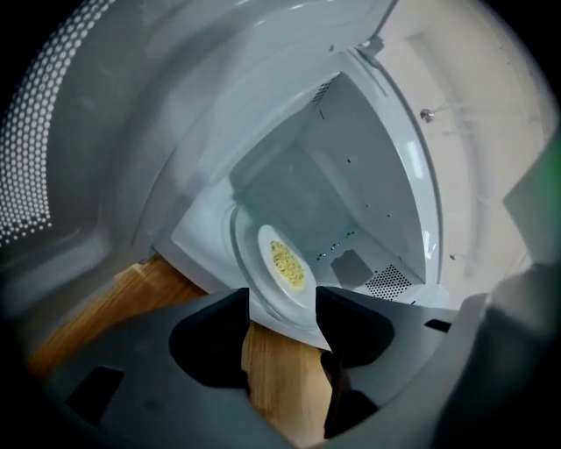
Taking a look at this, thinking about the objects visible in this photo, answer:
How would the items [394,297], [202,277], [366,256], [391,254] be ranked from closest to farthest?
1. [202,277]
2. [394,297]
3. [391,254]
4. [366,256]

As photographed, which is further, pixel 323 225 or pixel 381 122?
pixel 323 225

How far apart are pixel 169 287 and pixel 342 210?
14.80 inches

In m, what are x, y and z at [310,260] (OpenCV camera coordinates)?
(0.083, 0.105, 0.376)

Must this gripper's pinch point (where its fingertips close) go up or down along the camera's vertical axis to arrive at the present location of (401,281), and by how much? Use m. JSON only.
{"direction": "down", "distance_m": 0.042}

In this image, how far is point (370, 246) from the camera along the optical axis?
271mm

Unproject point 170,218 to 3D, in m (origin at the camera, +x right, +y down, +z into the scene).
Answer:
(-0.083, -0.005, 0.082)

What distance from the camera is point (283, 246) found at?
9.03 inches

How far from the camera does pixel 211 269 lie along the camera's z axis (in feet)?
0.36

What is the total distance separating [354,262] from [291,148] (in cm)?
29.7

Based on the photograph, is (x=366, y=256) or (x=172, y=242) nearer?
(x=172, y=242)

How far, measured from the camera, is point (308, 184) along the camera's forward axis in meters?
0.32

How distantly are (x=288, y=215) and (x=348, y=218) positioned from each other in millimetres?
166

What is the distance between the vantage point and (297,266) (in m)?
0.22

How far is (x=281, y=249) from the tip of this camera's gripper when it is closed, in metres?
0.11

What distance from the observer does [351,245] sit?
0.32 meters

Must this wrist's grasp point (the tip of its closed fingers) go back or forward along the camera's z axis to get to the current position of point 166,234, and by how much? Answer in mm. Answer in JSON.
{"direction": "back", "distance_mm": 22}

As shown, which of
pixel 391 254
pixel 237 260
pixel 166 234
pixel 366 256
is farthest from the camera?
pixel 366 256

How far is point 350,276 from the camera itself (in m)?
0.26

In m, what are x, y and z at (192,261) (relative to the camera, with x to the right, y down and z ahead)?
(-0.080, 0.033, 0.102)

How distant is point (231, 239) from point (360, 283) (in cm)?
24.5

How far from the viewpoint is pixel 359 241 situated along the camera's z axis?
0.31m

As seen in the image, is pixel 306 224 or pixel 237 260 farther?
pixel 306 224

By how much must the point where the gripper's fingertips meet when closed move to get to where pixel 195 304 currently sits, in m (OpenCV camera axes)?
(-0.052, -0.013, -0.056)

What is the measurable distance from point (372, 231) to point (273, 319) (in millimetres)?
275

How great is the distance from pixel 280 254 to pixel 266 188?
0.18 metres

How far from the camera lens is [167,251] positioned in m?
0.10
